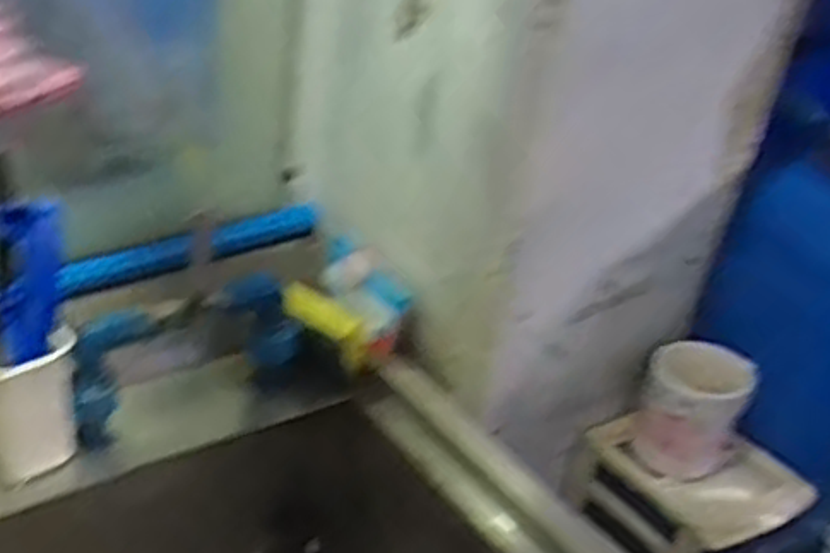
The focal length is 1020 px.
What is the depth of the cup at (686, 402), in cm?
90.4
